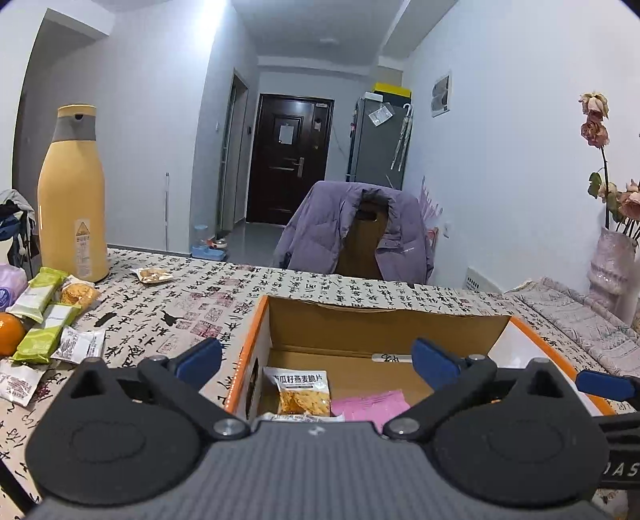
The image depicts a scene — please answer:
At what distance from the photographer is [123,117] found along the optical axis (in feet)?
7.014

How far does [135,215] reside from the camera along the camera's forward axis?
244.4cm

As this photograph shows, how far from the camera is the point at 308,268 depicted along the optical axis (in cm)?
113.2

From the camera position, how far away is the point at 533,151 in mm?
946

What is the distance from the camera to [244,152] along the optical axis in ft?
13.315

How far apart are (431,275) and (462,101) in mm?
1220

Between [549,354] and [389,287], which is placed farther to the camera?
[389,287]

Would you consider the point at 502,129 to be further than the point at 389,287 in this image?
Yes

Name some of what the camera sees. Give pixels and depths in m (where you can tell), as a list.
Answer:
- yellow flask [72,200]: 0.345 m
- orange [10,334]
- oat-crisp packet [300,390]: 0.258 m

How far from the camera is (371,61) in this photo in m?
3.395

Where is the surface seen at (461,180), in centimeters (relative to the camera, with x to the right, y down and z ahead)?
(88.1, -53.0, 162.7)

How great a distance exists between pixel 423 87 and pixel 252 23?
6.986 ft

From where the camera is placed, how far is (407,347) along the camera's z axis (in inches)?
13.54

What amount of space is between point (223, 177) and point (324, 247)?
277.7 cm

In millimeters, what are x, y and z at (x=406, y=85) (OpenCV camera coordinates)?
(1008, -2063, 2855)

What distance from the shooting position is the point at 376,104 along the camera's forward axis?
262.9cm

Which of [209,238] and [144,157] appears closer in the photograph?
[144,157]

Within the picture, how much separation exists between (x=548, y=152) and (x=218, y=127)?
2925 millimetres
